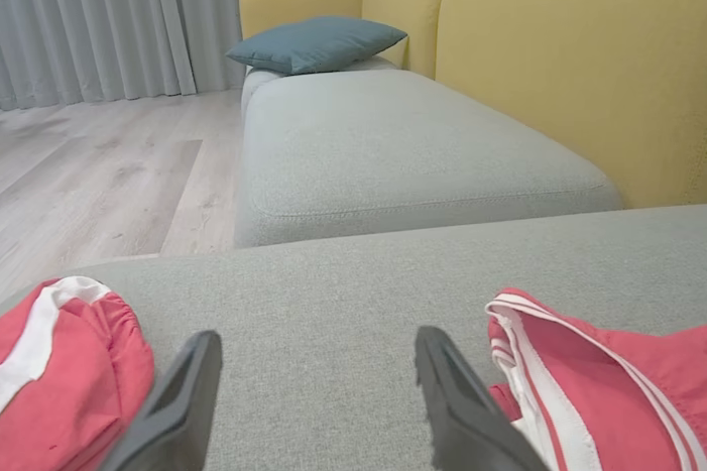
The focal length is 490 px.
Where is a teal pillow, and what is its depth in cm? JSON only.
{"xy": [322, 43], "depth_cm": 161.3}
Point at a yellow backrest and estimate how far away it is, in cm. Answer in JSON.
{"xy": [699, 43], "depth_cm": 59.7}
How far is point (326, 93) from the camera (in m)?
1.22
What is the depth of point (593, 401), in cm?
23.7
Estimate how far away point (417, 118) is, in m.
0.93
